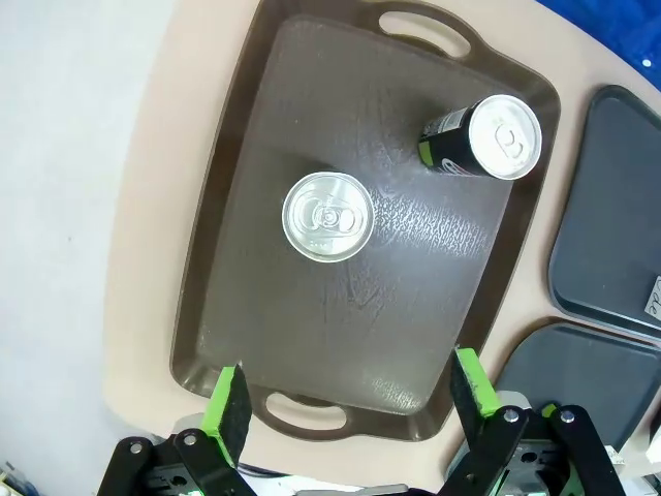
> How far off is the Pepsi can @ 485,136 from whoever took this picture? Tell me briefly.
Approximately 19.9cm.
> How far off is the point at 603,287 from whoever took this picture? Tell me briefly.
Approximately 35.3cm.
> How far off is the grey can @ 328,214 from whoever took this picture? Tell me briefly.
Approximately 20.8cm.
